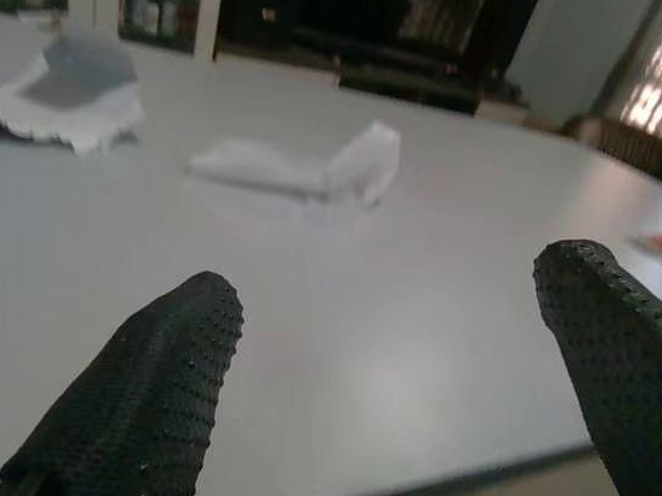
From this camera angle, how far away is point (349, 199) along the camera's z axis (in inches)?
15.92

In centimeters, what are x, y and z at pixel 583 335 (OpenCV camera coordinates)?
(4.1, 1.4, 7.8)

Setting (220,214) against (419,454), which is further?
(220,214)

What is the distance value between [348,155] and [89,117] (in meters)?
0.203

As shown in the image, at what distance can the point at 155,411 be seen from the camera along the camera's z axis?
0.063 meters

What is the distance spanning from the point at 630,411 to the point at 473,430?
0.172 m

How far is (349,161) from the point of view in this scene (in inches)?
14.94

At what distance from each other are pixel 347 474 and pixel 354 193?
24.7 centimetres

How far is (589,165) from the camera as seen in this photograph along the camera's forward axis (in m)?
0.852

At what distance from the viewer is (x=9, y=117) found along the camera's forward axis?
0.357m

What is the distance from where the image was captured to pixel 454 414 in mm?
232

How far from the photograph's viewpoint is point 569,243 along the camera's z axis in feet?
0.290

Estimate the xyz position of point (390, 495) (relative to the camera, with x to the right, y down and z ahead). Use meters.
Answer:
(0.023, 0.097, 0.188)

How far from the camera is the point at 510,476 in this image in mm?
212

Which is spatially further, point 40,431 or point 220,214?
point 220,214

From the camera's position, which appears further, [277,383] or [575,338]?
[277,383]

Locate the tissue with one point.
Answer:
(314, 167)

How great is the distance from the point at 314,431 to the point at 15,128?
0.997 ft
